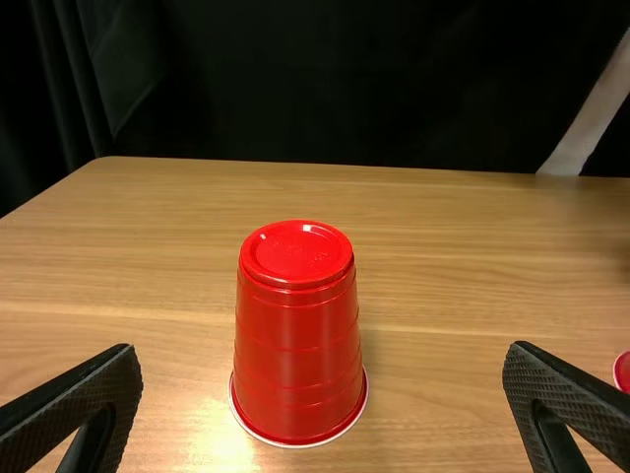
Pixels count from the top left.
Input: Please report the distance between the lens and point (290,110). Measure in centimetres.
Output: I'd say 62.7 cm.
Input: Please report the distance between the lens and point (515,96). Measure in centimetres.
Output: I'd say 58.1 cm.
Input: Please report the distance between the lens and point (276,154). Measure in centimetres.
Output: I'd say 66.4 cm.
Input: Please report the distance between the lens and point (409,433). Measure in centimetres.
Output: I'd say 23.7 cm.
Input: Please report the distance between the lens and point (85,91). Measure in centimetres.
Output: I'd say 62.1 cm.
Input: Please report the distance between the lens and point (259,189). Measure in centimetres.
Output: I'd say 53.4 cm.
